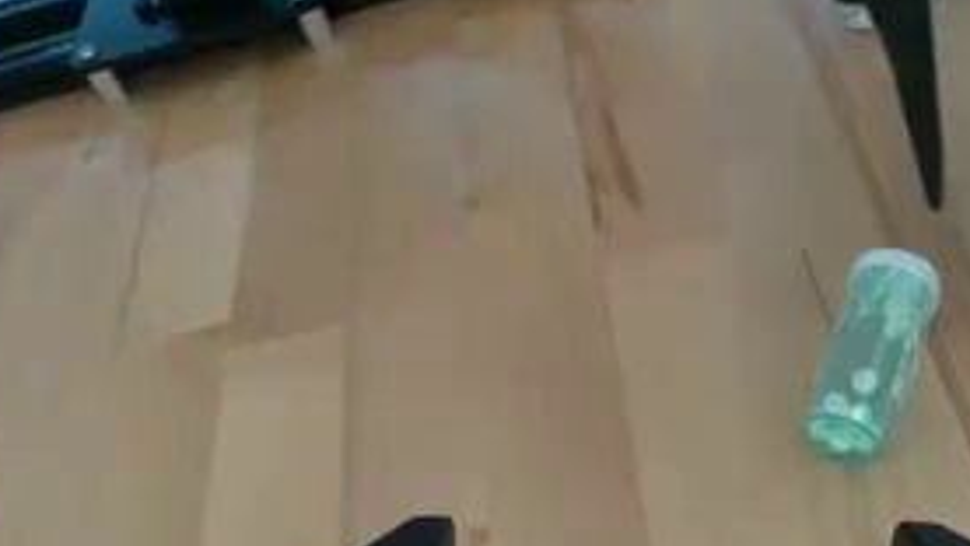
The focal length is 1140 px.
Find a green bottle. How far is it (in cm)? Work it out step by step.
Pixel: (870, 348)
Opposite edges: (839, 460), (908, 254)
Size in the image = √((908 − 839)² + (460 − 254)²) = 217 px
True size ≈ 6.6 cm
Distance = focal length × true size / size in the image = 1140 × 6.6 / 217 = 34.7 cm
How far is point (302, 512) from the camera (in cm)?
36.2
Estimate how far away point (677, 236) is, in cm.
40.0
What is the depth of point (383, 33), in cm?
52.6
